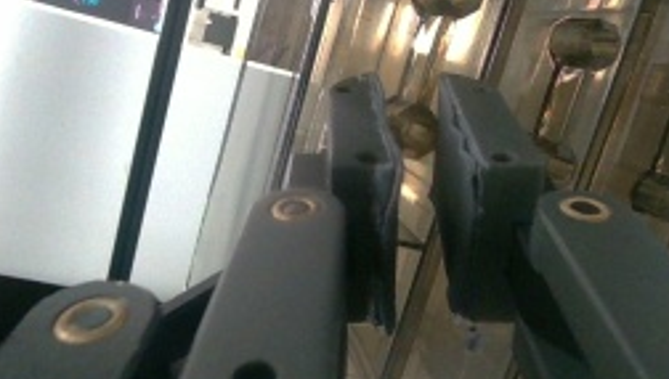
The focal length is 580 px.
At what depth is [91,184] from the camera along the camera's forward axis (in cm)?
119.6

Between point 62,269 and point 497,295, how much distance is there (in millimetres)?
1236

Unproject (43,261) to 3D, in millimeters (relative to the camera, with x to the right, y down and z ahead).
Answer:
(-571, 141, 1172)

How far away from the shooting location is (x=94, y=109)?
120.1 cm

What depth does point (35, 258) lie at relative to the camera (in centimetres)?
116.7

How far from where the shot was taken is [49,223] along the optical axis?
1.172m

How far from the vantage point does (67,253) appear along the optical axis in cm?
118.3

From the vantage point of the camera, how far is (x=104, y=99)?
120.8 cm

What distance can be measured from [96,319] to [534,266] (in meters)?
0.056

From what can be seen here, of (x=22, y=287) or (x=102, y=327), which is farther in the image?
(x=22, y=287)

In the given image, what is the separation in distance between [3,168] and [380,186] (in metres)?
1.241

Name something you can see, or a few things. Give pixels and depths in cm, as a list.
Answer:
- box [657, 22]: 12.0 cm

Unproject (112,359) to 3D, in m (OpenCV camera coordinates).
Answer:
(-0.022, 0.017, 0.060)

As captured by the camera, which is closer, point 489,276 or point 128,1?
point 489,276

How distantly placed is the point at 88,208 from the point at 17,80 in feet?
0.922

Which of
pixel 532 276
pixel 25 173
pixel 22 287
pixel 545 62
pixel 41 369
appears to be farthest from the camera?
pixel 25 173

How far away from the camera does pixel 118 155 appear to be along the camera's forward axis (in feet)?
3.980

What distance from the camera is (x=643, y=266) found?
66 millimetres
